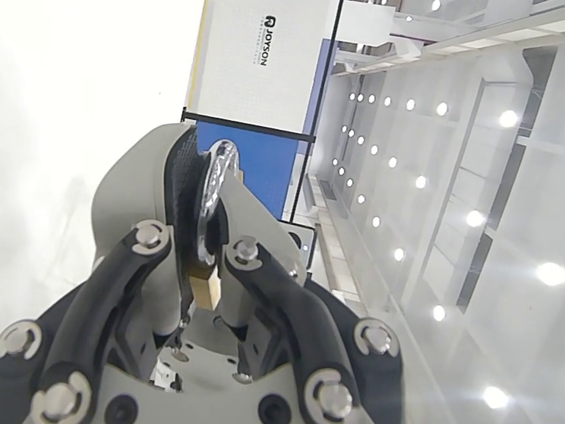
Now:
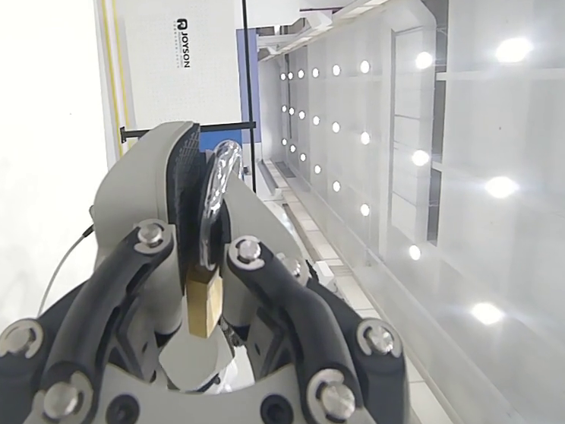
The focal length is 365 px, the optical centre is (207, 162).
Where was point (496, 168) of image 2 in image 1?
[553, 252]
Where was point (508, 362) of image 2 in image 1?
out of view
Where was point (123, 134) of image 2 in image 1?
[184, 114]
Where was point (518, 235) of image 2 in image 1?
[555, 328]
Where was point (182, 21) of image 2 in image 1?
[271, 19]
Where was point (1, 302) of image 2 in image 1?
[61, 265]
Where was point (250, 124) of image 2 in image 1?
[310, 138]
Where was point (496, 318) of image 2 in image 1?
[503, 403]
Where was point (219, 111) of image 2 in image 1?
[282, 116]
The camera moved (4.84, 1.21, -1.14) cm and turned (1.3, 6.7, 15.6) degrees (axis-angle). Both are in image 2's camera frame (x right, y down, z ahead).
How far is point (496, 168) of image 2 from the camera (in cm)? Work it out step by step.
Same point in image 1: (553, 252)
Lens distortion: too large to triangulate
Estimated depth: about 414.4 cm
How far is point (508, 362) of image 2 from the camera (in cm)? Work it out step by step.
Same point in image 1: out of view, so can't triangulate
Estimated depth: about 410.3 cm
